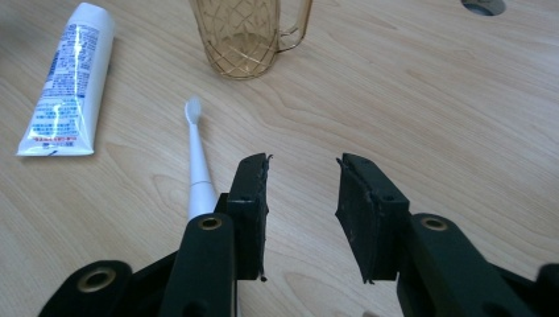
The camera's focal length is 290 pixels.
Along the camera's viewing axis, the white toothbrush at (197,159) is 22.8 centimetres out.
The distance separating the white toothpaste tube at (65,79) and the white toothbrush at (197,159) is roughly 13.3 centimetres.
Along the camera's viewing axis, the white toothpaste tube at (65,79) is 23.9 centimetres out.
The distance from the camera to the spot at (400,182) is 22.3 centimetres.
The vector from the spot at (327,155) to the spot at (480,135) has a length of 13.4 centimetres.
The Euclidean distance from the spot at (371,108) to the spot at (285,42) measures 11.0 centimetres.
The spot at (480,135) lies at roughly 24.3 centimetres from the camera.
